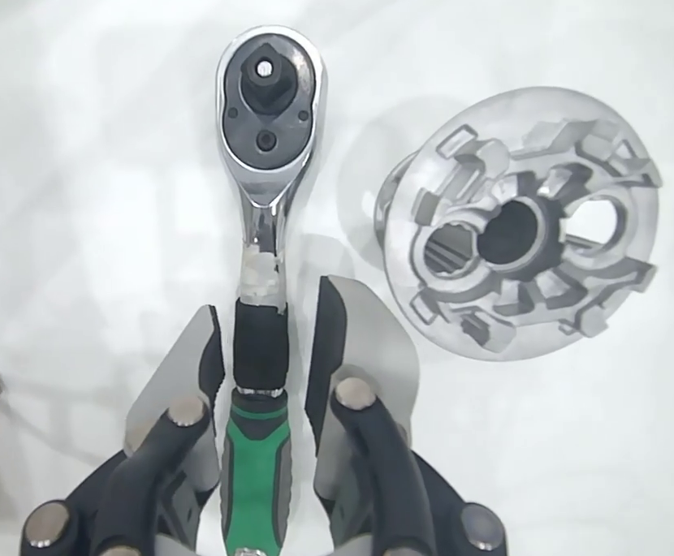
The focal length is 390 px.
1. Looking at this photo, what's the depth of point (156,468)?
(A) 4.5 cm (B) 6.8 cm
B
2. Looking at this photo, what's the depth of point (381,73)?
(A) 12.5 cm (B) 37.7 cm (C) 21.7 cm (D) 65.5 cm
A
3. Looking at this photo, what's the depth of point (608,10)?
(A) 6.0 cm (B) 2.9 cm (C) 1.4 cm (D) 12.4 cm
D
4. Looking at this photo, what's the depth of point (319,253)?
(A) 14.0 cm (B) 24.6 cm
A
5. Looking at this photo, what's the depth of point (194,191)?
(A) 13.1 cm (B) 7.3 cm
A
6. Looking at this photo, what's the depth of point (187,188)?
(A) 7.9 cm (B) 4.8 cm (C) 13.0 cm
C
